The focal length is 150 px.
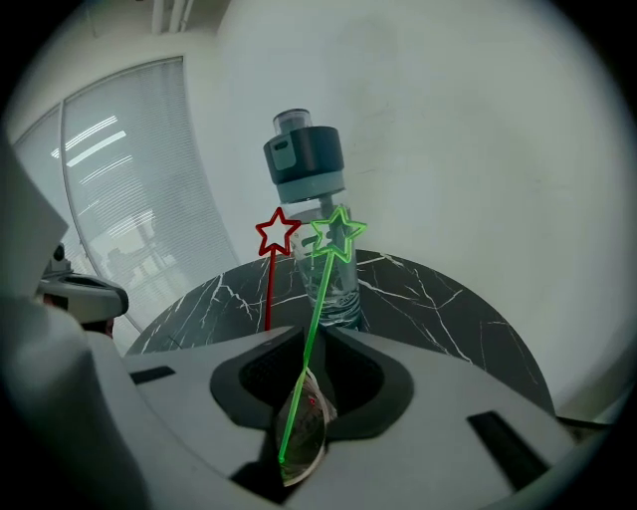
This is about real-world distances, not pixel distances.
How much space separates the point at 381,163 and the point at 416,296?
32.2cm

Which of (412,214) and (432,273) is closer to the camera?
(432,273)

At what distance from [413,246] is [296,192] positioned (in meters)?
0.378

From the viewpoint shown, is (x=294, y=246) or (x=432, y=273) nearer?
(x=294, y=246)

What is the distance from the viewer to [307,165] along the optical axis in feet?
0.333

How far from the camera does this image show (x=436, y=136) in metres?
0.219

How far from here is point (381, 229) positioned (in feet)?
1.360

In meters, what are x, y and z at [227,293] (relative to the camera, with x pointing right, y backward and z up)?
(-0.236, -0.353, -0.106)

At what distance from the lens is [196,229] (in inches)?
36.39

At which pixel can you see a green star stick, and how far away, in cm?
(333, 239), 13.6 cm

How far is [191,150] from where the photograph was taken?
2.481 ft

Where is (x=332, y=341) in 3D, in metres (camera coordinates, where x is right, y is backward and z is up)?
(0.010, -0.089, -0.057)

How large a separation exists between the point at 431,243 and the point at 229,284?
0.558 meters

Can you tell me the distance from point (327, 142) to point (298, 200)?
0.167ft

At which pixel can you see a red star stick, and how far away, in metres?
(277, 232), 0.772 metres

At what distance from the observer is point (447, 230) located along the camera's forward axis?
0.938 ft

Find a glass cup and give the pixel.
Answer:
(300, 438)

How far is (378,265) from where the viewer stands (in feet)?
1.077

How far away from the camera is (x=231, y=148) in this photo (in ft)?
2.232

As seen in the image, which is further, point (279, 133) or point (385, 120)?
point (385, 120)
